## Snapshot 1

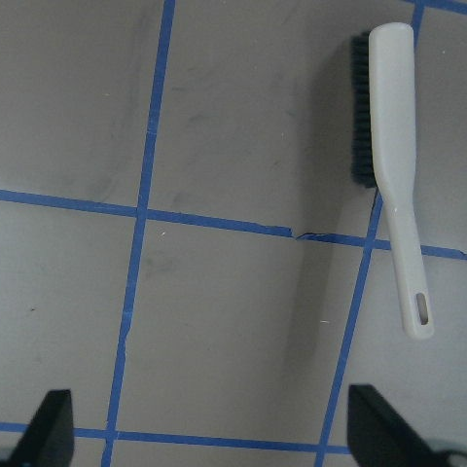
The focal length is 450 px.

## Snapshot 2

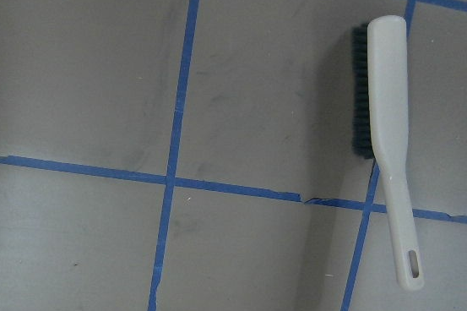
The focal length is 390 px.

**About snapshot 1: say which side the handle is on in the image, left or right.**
right

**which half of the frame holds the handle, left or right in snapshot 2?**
right

